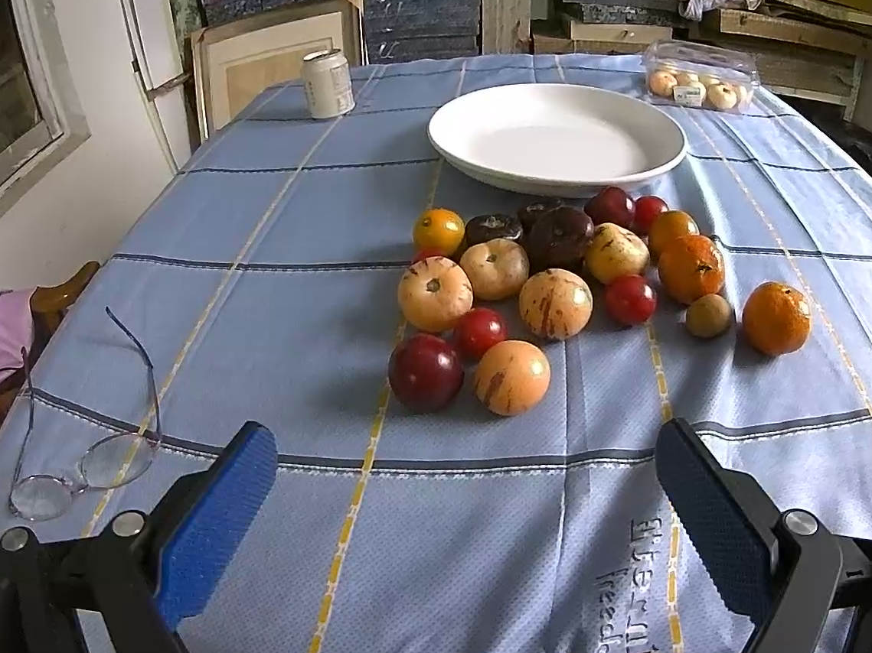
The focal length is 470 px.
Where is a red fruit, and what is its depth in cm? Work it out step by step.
Pixel: (425, 365)
Edges: (408, 338), (442, 407)
Span in the image = sqrt((442 - 408)**2 + (407 - 338)**2) = 77 px
True span ~ 4.1 cm
Depth = focal length * true span / span in the image = 470 * 4.1 / 77 = 25.0 cm
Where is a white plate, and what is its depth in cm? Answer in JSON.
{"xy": [565, 141], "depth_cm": 48.2}
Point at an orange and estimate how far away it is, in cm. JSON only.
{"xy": [778, 310], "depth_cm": 24.2}
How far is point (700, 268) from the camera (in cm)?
27.7
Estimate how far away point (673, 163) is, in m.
0.377
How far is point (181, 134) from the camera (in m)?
1.458
